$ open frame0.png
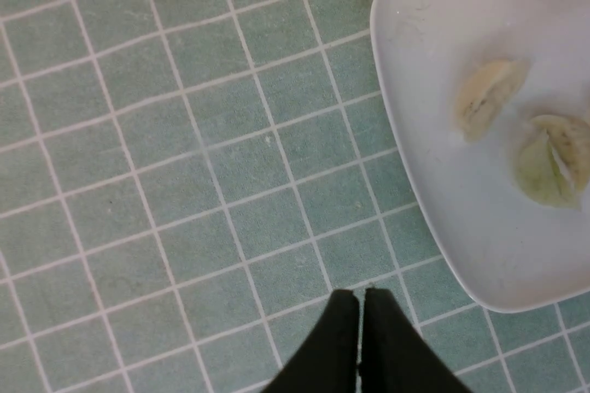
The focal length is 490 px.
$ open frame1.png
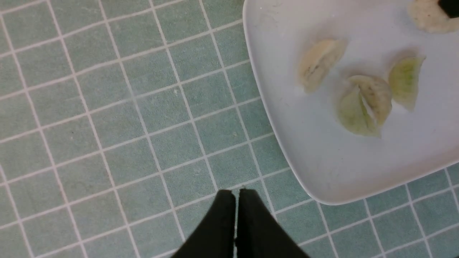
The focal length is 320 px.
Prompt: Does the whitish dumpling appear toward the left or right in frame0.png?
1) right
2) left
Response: 1)

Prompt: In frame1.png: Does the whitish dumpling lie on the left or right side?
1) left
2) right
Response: 2)

